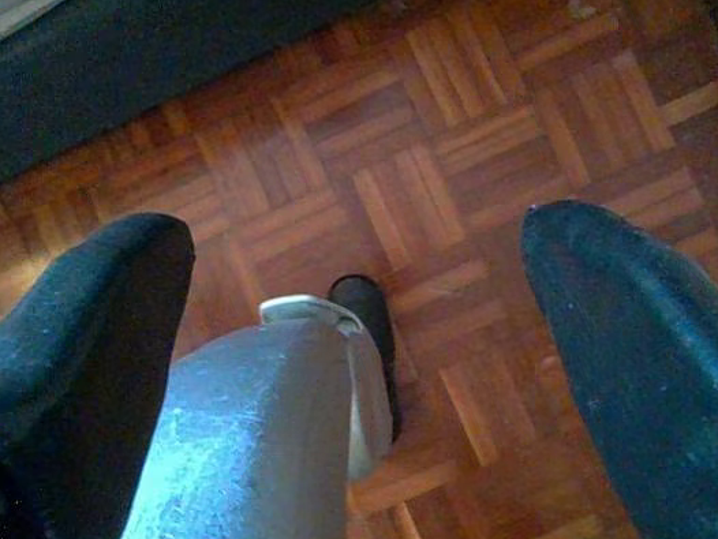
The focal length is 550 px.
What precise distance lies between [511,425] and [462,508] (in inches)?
4.57

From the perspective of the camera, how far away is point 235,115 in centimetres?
65.2

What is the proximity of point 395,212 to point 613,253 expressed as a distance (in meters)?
0.57

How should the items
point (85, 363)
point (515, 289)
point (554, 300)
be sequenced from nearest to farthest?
point (85, 363), point (554, 300), point (515, 289)

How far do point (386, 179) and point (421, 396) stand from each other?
0.849 feet

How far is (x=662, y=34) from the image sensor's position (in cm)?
61.0

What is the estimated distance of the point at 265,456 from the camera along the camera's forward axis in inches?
5.05

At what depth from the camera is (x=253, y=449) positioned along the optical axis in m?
0.13

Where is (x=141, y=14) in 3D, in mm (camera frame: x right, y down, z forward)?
(-180, -212, 453)

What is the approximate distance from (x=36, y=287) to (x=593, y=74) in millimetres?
669

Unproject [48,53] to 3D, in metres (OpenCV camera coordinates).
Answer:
(-0.257, -0.178, 0.451)

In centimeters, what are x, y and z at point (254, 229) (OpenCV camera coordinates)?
(-12.5, -4.8, 66.3)

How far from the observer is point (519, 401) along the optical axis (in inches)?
25.32

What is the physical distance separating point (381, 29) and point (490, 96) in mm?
147

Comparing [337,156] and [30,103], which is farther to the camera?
[337,156]

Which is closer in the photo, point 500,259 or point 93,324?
point 93,324

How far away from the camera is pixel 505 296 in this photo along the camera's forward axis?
636 mm

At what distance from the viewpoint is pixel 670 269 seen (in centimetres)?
6.7

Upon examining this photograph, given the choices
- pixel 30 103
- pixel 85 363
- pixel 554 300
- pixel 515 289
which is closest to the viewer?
pixel 85 363

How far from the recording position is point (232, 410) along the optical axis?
141mm

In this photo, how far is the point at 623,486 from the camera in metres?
0.07

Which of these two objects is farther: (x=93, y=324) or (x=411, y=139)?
(x=411, y=139)
